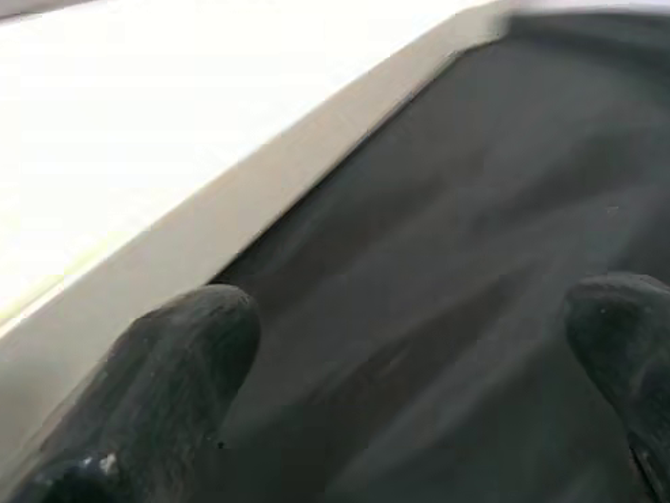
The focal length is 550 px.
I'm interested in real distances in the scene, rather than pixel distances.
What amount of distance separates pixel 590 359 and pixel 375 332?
70 millimetres

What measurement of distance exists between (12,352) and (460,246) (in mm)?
130

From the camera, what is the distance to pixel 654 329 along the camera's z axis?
75 mm

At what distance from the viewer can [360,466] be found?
124 mm

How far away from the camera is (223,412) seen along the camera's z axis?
0.298 feet

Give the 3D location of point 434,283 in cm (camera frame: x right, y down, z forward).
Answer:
(3.1, 1.0, 17.0)

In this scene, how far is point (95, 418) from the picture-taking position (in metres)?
0.064

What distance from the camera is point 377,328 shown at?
157 millimetres

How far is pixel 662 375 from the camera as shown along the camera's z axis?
73 mm

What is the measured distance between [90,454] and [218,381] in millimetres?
26

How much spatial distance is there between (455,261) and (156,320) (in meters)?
0.117

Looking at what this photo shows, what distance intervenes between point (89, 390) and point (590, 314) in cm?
7.7

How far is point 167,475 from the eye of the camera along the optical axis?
69 millimetres

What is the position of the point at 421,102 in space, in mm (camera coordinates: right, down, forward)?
(48, -82, 299)

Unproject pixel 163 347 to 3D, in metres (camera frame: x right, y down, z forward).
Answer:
(-0.022, 0.012, 0.072)

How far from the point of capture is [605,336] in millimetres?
87

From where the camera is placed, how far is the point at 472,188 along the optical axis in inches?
8.45
